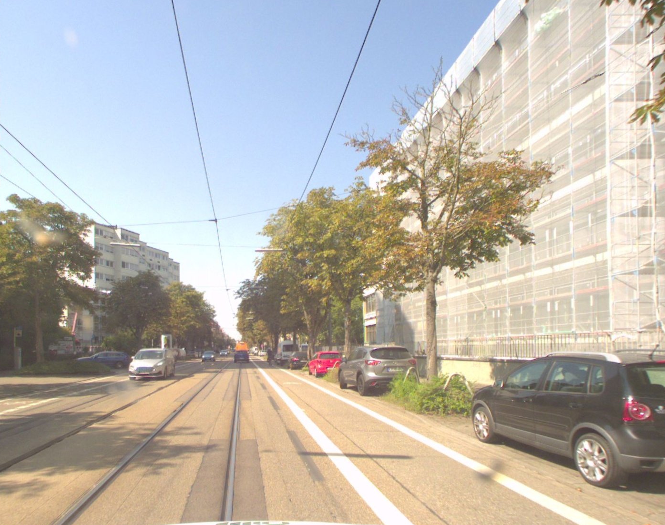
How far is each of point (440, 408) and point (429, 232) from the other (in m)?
4.74

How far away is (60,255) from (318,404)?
2004cm

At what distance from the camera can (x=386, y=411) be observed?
1122cm

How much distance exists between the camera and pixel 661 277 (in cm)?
1691

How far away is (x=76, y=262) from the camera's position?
1028 inches

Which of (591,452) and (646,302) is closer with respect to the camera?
(591,452)

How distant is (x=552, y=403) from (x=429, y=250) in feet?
22.5

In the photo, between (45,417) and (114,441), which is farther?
(45,417)

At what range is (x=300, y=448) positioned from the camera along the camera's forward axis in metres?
6.58

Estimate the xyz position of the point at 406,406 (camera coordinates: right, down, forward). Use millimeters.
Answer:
(1684, 3396, 11145)

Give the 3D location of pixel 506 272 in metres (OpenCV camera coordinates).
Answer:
(10.21, 0.83, 31.26)

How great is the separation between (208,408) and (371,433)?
4997 mm

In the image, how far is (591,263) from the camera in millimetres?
26772

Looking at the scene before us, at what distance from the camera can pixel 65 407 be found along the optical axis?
1072 cm

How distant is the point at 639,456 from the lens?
5.26m

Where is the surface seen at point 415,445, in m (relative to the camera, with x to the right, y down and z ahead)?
(1.27, 2.87, 7.34)

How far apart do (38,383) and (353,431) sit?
1842cm

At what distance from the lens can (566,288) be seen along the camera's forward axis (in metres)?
25.8

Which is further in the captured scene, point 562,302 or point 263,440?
point 562,302

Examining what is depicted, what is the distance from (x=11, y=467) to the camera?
5.01 meters

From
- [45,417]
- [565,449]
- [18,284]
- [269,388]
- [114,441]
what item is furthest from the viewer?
[18,284]

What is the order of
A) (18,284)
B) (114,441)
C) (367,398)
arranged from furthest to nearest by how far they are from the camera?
(18,284)
(367,398)
(114,441)

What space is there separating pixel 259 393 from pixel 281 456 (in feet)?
29.9
